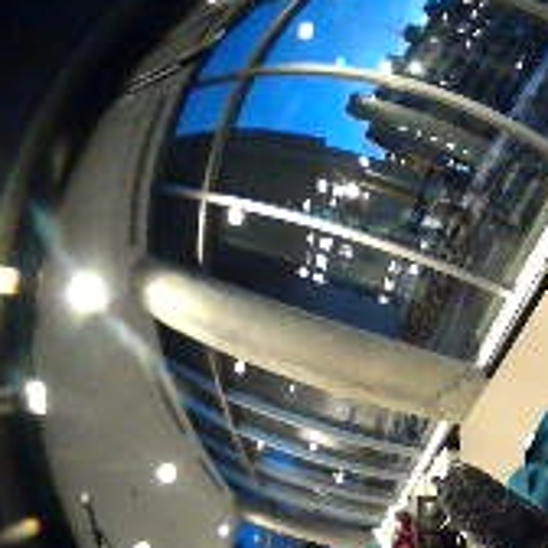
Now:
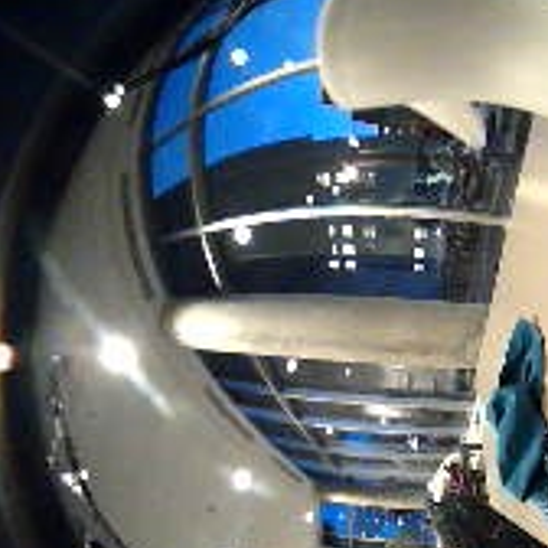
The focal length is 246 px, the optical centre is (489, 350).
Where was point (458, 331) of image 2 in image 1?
[435, 381]
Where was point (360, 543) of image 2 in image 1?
out of view
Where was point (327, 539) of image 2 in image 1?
out of view
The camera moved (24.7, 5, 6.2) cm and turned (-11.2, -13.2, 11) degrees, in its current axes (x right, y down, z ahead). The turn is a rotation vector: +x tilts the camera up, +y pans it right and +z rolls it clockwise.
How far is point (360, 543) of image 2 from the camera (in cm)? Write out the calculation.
Match in image 1: out of view, so can't triangulate
Depth by eye ≈ 445.4 cm
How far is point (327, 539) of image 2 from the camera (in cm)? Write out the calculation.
Match in image 1: out of view, so can't triangulate
Depth by eye ≈ 425.0 cm
